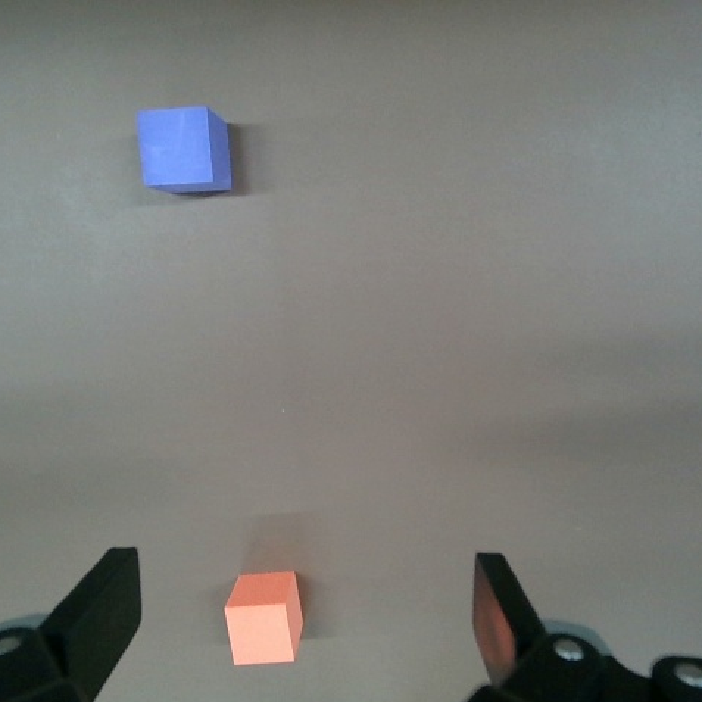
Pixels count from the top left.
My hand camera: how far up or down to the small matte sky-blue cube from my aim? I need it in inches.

7.9 inches up

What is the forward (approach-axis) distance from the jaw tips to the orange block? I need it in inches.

About 14.1 inches

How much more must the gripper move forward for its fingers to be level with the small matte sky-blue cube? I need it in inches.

About 12.9 inches

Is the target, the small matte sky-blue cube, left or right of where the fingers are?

Left

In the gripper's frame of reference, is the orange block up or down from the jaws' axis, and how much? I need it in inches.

9.0 inches down

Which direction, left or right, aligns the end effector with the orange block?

Left

